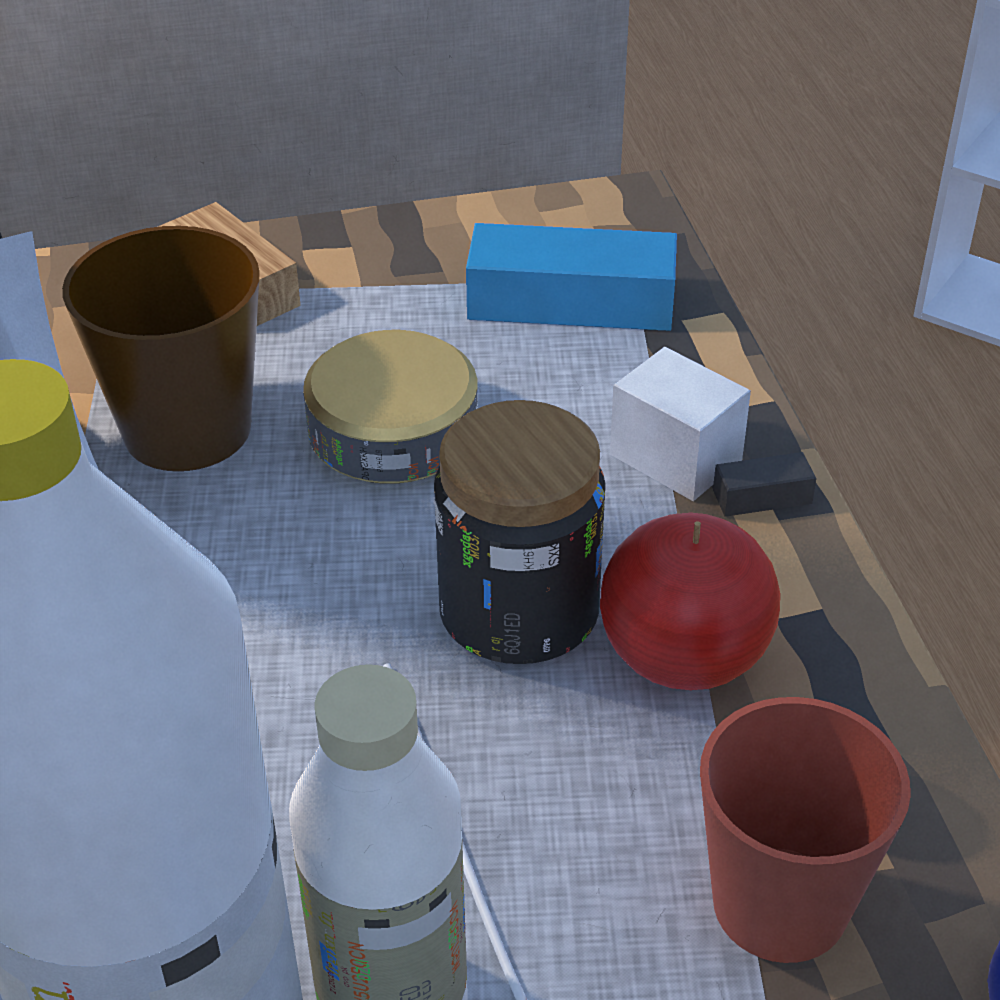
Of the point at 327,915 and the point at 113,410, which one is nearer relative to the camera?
the point at 327,915

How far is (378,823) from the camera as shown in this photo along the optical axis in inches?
19.66

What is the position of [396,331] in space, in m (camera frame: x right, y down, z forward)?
(-0.052, -0.085, 0.838)

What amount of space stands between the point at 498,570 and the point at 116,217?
52.6cm

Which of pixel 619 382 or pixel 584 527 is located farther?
pixel 619 382

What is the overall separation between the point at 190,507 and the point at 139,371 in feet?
0.242

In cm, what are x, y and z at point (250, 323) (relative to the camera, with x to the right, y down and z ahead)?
(-11.6, -8.2, 77.7)

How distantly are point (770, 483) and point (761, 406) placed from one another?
80mm

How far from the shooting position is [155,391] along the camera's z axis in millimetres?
769

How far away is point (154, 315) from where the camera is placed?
0.829m

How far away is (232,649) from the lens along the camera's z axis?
0.414m

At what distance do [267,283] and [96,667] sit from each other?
53.0 centimetres

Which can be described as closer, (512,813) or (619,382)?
(512,813)

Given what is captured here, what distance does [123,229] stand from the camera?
1.094m

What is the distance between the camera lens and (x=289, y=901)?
0.634m

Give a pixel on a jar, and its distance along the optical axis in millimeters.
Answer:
(519, 531), 665 millimeters

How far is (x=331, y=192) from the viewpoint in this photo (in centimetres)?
111.0

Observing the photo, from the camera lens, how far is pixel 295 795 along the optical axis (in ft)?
1.711

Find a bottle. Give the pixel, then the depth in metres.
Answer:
(379, 848), 0.502 metres
